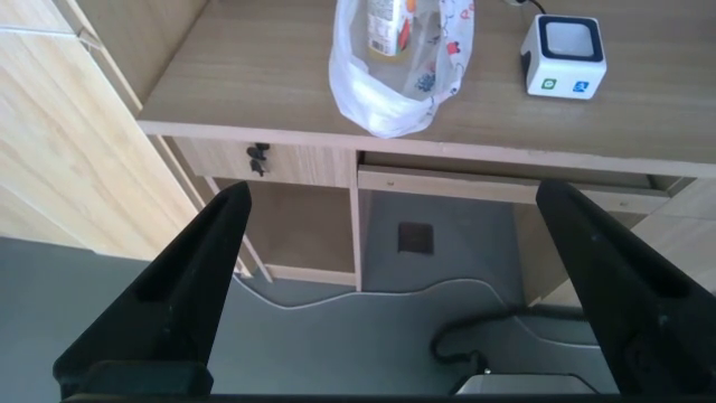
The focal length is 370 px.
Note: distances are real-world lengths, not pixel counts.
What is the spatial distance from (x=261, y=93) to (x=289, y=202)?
62.4 centimetres

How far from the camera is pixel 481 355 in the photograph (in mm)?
1022

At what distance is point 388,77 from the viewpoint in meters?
0.59

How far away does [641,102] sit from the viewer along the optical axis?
0.56 metres

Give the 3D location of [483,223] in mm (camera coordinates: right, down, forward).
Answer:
(436, 50, 1279)

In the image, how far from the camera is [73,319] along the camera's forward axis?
111.4 centimetres

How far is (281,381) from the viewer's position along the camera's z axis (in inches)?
40.10

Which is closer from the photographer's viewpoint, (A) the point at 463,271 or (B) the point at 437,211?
(A) the point at 463,271

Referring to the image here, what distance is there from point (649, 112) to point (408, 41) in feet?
1.24

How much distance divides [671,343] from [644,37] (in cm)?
80.8

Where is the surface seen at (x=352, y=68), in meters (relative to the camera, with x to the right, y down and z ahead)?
(-0.004, -0.166, 0.443)

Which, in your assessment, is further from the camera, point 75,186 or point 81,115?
point 75,186

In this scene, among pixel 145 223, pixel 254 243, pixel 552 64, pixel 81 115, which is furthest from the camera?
pixel 254 243

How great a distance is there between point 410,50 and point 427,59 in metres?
0.04

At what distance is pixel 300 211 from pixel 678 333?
1116mm

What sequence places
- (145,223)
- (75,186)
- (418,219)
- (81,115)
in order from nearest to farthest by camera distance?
1. (81,115)
2. (75,186)
3. (145,223)
4. (418,219)

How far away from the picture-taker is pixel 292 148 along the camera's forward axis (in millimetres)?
579

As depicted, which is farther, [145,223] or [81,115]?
[145,223]

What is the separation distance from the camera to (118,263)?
122.2cm

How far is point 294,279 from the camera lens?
1.17 meters

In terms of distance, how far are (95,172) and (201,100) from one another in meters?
0.35

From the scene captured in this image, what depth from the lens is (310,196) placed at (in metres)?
1.19

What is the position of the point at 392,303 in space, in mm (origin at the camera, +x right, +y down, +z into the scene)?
(108, 289, 1133)
